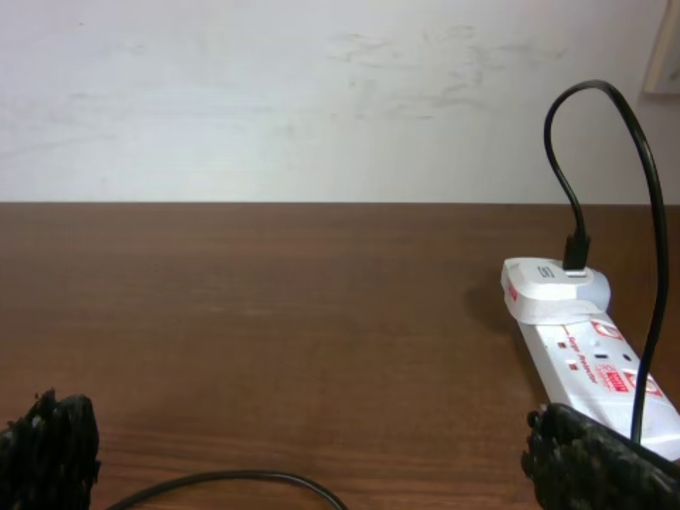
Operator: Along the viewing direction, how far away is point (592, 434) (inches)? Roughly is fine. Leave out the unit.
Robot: 3
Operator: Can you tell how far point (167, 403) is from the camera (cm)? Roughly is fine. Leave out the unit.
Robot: 32
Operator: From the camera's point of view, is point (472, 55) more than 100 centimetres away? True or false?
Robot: False.
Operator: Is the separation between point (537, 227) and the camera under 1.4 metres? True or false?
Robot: True.
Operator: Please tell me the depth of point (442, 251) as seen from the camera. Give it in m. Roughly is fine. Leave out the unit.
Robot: 0.51
